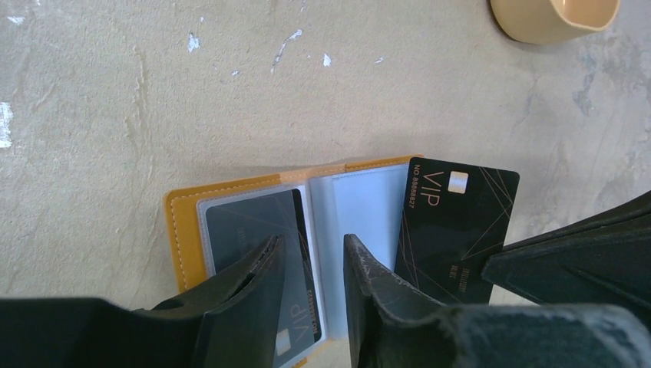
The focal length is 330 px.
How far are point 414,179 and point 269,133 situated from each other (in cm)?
8.3

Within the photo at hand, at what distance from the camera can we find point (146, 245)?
151mm

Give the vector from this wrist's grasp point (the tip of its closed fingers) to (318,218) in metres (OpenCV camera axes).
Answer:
(0.001, -0.008, 0.033)

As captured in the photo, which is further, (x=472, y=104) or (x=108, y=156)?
(x=472, y=104)

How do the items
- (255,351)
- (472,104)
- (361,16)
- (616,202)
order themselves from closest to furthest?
(255,351), (361,16), (472,104), (616,202)

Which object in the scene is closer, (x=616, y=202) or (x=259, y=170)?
(x=259, y=170)

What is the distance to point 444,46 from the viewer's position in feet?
0.75

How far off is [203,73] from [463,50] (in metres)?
0.18

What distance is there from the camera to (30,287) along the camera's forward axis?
13.3 cm

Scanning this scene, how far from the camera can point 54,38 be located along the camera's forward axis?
13.3 centimetres

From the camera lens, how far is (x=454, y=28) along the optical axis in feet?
0.76

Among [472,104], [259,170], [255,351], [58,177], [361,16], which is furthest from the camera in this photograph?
[472,104]

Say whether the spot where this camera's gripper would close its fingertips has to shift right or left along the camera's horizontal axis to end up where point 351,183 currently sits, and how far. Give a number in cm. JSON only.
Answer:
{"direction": "right", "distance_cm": 2.0}

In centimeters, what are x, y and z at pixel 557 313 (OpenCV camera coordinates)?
(2.3, 1.3, 3.2)

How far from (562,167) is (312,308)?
265 millimetres

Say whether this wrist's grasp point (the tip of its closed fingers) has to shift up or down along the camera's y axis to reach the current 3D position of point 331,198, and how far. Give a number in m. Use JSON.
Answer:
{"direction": "up", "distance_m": 0.019}

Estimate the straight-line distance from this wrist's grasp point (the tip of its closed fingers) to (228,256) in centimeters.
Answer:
4.0

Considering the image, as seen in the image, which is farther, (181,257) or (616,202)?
(616,202)

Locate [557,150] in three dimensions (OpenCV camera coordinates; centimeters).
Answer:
(20.4, -3.3, 29.4)

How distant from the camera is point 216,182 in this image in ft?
0.53

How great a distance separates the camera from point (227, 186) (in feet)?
0.52

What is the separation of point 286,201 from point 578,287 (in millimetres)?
144

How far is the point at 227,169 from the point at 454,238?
0.12 m

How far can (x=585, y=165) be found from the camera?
316mm

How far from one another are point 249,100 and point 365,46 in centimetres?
8.0

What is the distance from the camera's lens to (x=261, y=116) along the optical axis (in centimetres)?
17.2

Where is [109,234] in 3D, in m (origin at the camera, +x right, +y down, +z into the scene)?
(-0.098, 0.021, 0.144)
